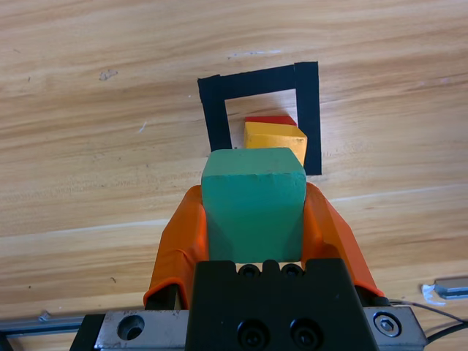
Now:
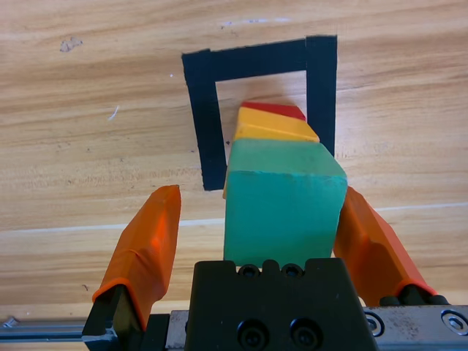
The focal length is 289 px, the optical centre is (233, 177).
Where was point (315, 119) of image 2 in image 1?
[304, 126]
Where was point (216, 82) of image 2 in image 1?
[225, 100]
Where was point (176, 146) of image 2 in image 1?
[193, 152]
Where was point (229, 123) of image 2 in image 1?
[237, 132]
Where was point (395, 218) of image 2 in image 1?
[372, 203]
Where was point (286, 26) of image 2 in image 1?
[278, 56]
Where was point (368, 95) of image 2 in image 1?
[344, 106]
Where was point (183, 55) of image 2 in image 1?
[198, 79]
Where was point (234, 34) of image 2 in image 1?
[238, 62]
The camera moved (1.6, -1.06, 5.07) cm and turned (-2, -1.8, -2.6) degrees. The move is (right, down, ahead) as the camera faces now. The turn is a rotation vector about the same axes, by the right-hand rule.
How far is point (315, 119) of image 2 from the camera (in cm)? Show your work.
Match in image 1: (304, 126)
Lens distortion: small
Corrected for the turn = (304, 126) rotated by (2, 1.8, 2.6) degrees = (317, 119)
Shift in x = 317 - 315 = 2 px, too small to triangulate
Depth ≈ 20.5 cm
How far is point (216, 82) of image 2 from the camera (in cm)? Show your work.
Match in image 1: (225, 100)
Lens distortion: small
Corrected for the turn = (225, 100) rotated by (2, 1.8, 2.6) degrees = (238, 89)
Shift in x = 238 - 216 = 22 px
Pixels from centre = 238 - 233 = 5 px
Depth = (focal length × move right - pixels from centre × move ahead) / shift = (289 × 1.6 - 5 × 5.07) / 22 = (462.4 - 25.35) / 22 = 437.05 / 22 = 19.9 cm
